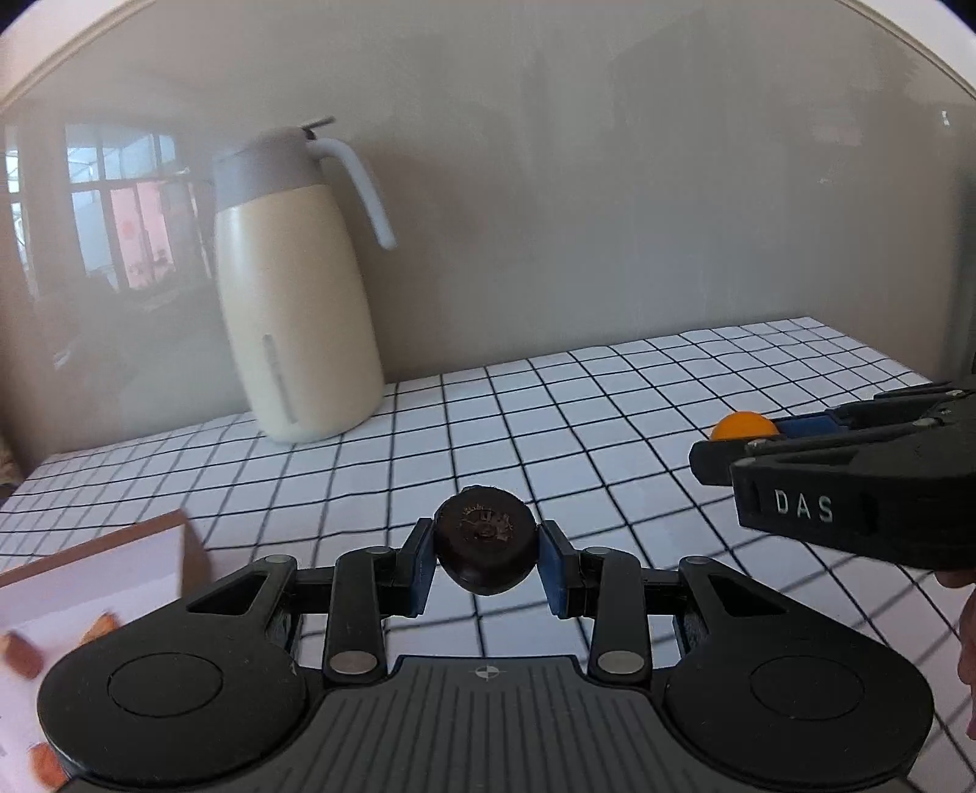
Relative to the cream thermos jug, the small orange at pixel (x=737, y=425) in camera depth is closer.
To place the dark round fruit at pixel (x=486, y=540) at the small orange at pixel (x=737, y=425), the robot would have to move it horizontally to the right in the image.
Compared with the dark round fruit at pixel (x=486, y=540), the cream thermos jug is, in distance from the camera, farther.
